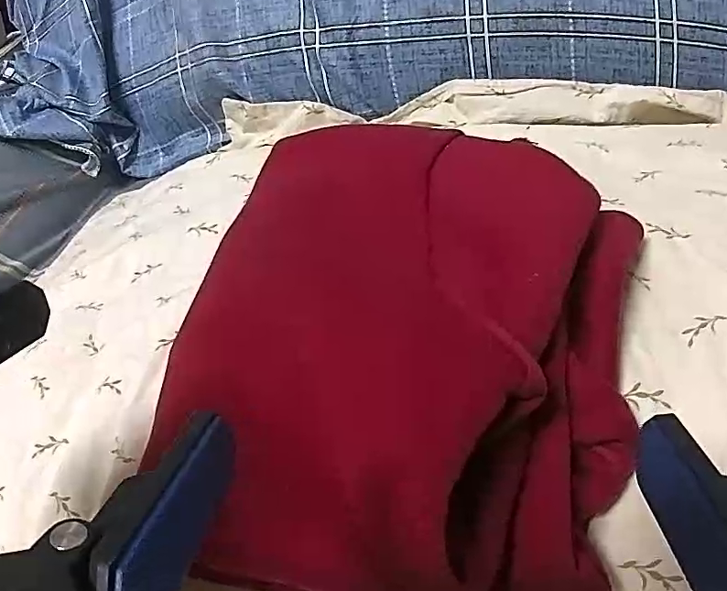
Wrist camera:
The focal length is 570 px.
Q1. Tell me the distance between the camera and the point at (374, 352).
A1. 197 mm

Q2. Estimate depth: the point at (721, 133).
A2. 345 mm

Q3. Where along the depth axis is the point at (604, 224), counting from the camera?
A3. 253 mm

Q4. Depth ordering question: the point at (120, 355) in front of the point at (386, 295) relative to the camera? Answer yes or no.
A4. no

